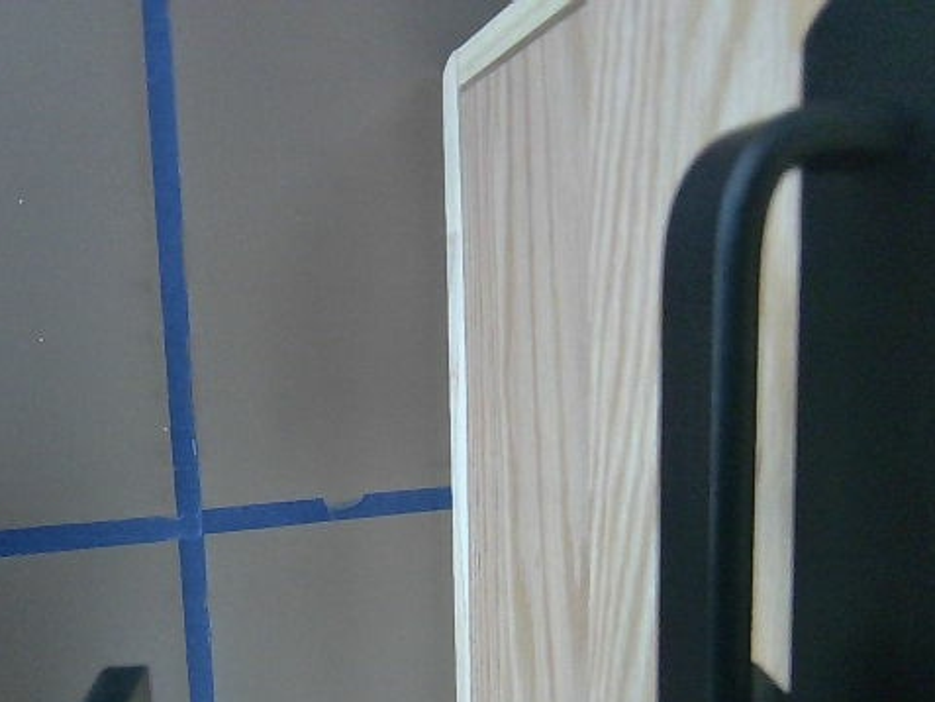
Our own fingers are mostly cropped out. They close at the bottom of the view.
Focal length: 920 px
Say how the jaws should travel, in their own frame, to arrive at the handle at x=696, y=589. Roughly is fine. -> Travel 0.04 meters right, 0.03 meters up and 0.03 meters back.
